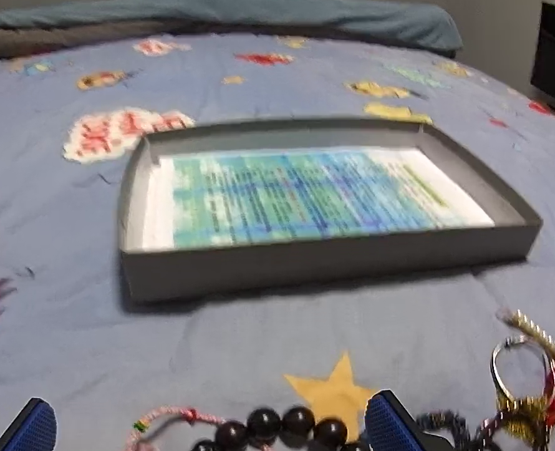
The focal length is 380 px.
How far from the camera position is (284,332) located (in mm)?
192

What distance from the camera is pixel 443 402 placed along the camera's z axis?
0.548ft

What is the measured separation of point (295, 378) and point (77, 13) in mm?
1241

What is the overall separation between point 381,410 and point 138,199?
9.21 inches

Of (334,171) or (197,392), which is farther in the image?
(334,171)

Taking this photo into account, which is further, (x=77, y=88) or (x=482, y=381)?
(x=77, y=88)

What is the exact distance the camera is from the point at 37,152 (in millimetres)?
365

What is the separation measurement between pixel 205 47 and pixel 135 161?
71.5 cm

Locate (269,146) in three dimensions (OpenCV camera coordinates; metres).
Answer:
(-0.006, -0.077, 0.367)

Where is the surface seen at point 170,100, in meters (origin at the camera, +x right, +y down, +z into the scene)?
(-0.144, -0.182, 0.515)

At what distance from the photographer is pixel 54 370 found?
15.3cm

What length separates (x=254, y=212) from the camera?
28.6 centimetres

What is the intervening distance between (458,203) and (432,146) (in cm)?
8.9

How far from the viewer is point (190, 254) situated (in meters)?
0.190

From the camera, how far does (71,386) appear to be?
0.148 meters

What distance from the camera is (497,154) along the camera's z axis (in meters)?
0.450

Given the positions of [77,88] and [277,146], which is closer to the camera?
[277,146]

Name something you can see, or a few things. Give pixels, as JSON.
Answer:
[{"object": "pink cord bracelet", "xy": [174, 430]}]
